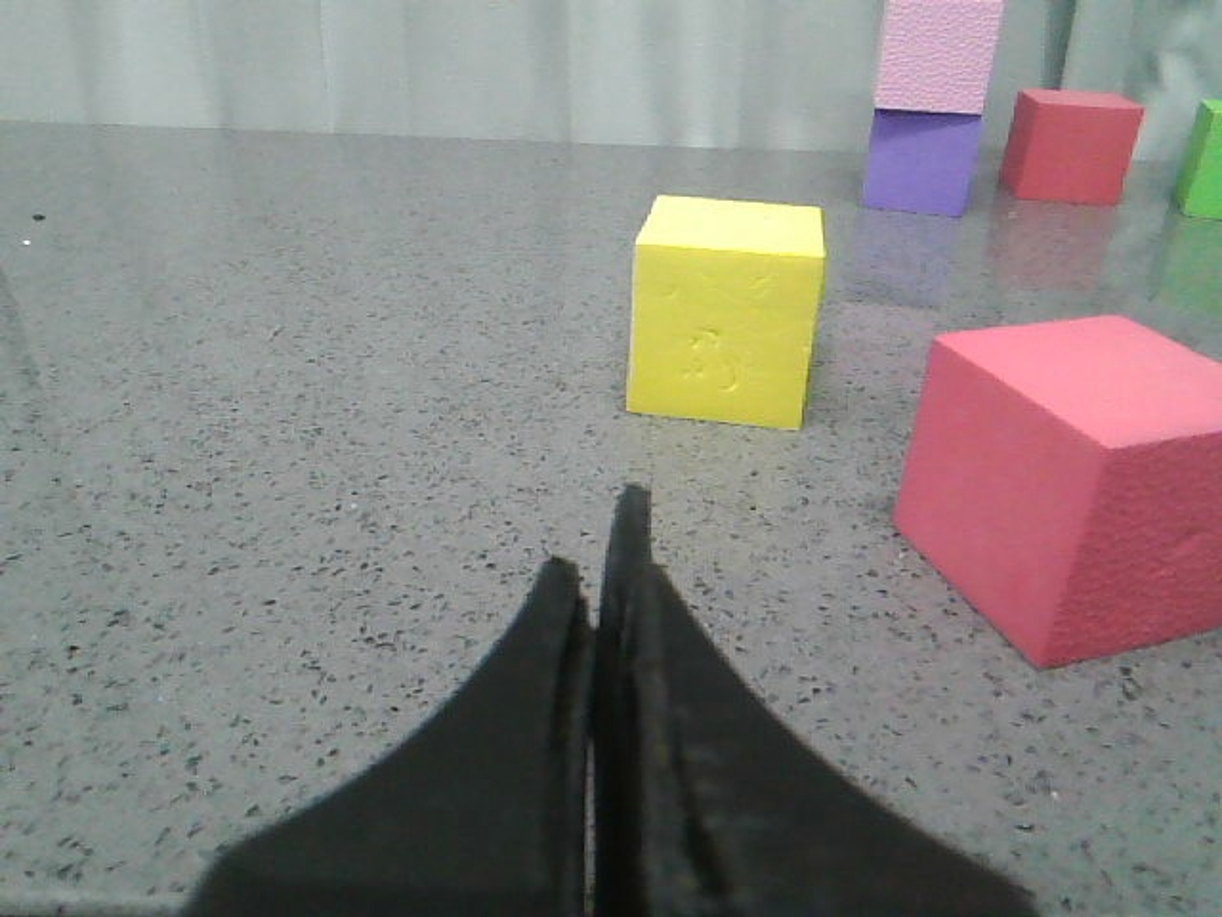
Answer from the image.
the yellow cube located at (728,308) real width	0.06 m.
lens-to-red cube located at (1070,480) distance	0.20 m.
